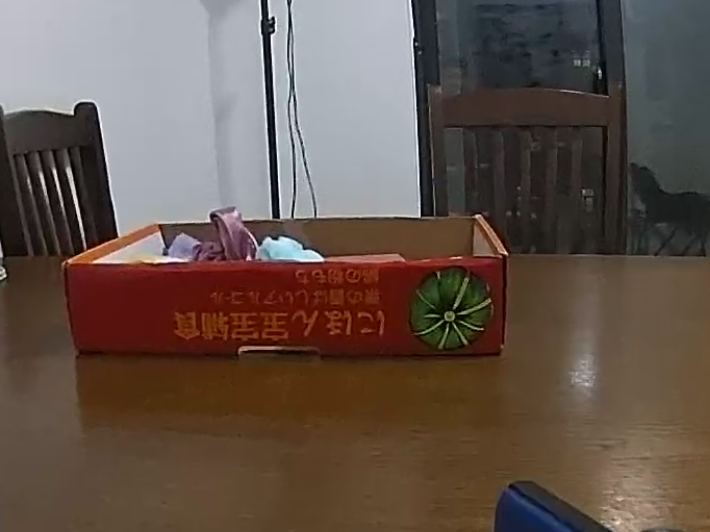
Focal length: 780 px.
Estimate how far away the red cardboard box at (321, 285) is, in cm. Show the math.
Actual size ≈ 32.2 cm
Endpoints: (63, 284), (507, 286)
Apparent size = √((507 - 63)² + (286 - 284)²) = 444 px
Depth = focal length · actual size / apparent size = 780 · 32.2 / 444 = 56.6 cm
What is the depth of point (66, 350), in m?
0.61
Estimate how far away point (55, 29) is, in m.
1.40
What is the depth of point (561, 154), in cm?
149.8
